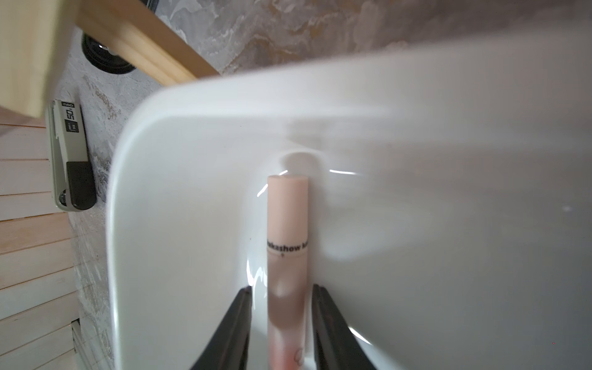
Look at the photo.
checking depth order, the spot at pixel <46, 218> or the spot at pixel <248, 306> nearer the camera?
spot at pixel <248, 306>
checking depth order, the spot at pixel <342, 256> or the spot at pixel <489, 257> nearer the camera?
spot at pixel <489, 257>
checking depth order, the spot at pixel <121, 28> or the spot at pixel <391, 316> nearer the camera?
spot at pixel <121, 28>
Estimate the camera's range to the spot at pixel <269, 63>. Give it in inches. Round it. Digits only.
4
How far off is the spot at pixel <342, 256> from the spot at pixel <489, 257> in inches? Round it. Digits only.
2
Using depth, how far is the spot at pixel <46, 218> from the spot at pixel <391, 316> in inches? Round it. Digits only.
29
